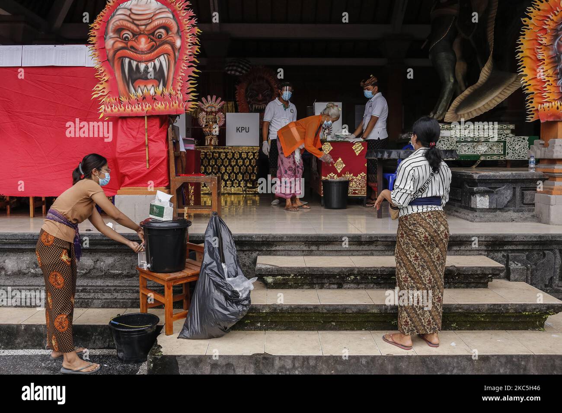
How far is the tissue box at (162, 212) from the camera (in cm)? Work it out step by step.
Edges: (149, 210), (172, 214)
True size: about 17.3 cm
Apparent size = sqrt((172 - 149)^2 + (214 - 210)^2) = 23 px
Focal length: about 480 px
Depth = focal length * true size / apparent size = 480 * 17.3 / 23 = 361.0 cm
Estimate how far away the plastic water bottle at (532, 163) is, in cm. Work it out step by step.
Edges: (531, 155), (531, 172)
True size: about 19.0 cm
Apparent size = 172 - 155 = 17 px
Depth = focal length * true size / apparent size = 480 * 19.0 / 17 = 536.5 cm
